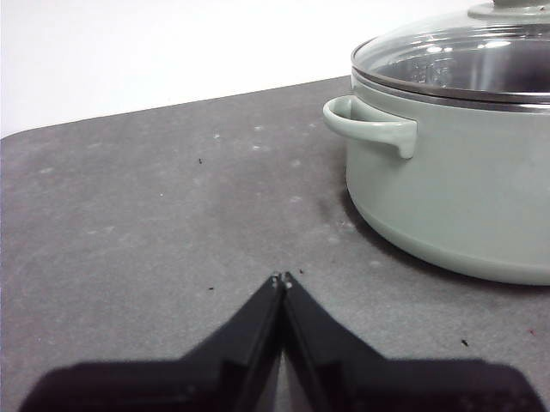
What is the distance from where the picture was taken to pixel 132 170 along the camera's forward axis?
526 millimetres

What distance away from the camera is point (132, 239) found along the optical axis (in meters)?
0.380

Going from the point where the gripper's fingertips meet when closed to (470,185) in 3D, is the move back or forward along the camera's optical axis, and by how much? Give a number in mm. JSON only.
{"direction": "forward", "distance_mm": 100}

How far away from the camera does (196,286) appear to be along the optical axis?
1.035ft

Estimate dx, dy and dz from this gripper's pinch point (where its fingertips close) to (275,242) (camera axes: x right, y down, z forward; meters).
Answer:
(-0.005, 0.006, 0.220)

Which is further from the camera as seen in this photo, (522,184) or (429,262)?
(429,262)

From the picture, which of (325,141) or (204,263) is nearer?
(204,263)

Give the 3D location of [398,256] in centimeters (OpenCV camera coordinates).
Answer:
(9.5, 4.0, 31.8)

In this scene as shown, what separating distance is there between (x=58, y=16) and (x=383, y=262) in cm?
67.7

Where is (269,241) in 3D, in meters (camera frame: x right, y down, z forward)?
(-0.011, 0.032, 0.355)

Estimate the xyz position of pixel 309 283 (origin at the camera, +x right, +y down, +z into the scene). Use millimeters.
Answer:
(22, 60, 304)

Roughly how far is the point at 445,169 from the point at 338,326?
0.576ft

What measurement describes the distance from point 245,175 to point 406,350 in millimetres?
290

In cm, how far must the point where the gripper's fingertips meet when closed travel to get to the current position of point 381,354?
14.3

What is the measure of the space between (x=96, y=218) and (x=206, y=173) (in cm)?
13.6

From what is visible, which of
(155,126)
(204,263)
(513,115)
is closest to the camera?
(513,115)

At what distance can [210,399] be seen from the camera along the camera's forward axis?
2.05 inches

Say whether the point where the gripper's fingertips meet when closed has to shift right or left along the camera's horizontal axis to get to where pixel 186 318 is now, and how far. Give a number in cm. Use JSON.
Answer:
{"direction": "left", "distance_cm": 7.0}

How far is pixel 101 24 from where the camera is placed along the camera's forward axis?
67.5 centimetres

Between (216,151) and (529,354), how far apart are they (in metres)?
0.429

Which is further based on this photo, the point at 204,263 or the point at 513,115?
the point at 204,263

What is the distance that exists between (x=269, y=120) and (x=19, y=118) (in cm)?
47.8

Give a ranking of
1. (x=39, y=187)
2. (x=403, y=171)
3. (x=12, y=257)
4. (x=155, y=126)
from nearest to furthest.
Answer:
(x=403, y=171) < (x=12, y=257) < (x=39, y=187) < (x=155, y=126)

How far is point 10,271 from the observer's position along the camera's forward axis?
35.7cm

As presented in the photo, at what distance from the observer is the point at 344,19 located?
29.30 inches

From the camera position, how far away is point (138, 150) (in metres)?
0.582

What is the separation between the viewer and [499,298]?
10.60 inches
